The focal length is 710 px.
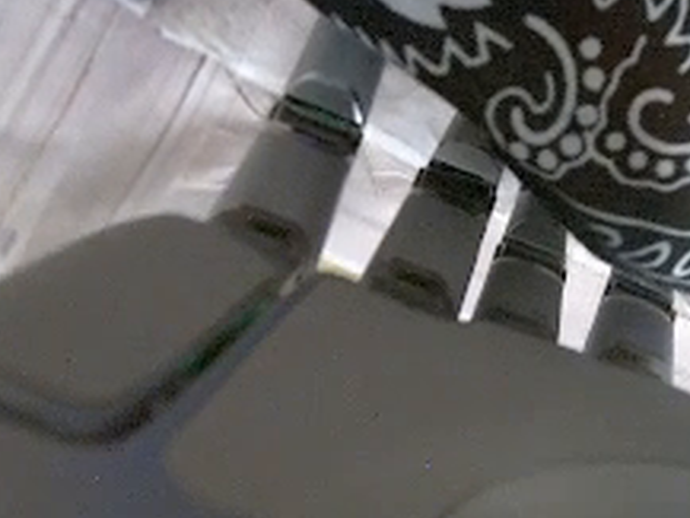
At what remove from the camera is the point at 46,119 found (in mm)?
403

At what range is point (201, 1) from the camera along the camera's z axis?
1.313 feet

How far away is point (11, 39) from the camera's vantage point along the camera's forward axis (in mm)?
394

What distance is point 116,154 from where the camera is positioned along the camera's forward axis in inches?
15.93

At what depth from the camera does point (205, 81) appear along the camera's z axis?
0.406m

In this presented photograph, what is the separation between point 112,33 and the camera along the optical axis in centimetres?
40.0

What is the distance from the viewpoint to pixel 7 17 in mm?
392

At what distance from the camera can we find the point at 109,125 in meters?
0.405
